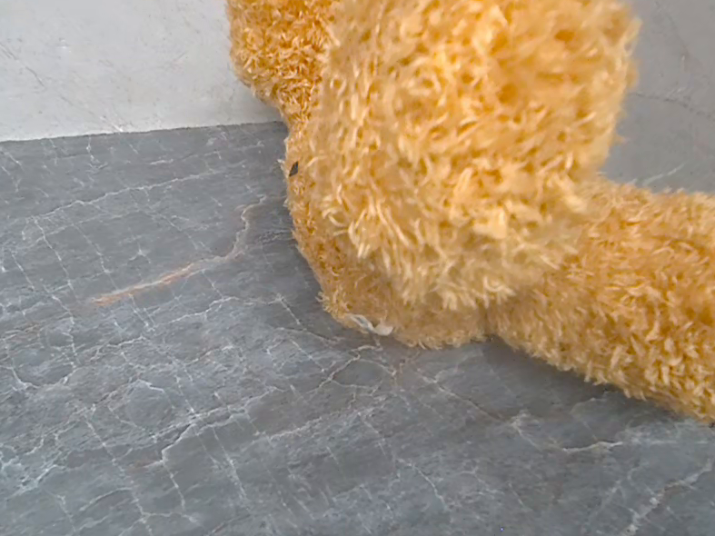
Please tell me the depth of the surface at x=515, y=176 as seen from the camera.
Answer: 116 mm.
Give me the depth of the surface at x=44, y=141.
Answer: 387 mm.
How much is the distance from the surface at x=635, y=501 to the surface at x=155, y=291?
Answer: 218 mm.
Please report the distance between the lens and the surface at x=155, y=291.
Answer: 286 mm.
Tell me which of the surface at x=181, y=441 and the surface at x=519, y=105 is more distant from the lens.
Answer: The surface at x=181, y=441.
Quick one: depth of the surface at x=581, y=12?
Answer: 110 mm.
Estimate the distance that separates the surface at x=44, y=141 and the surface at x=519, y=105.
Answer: 360 mm.
